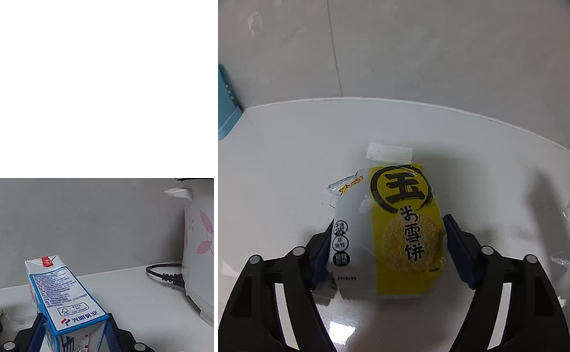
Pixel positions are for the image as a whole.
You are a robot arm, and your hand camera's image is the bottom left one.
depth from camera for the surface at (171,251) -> 14.0 inches
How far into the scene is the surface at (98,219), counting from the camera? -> 11.9 inches
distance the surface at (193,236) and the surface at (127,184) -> 6.8 inches
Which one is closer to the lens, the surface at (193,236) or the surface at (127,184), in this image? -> the surface at (193,236)
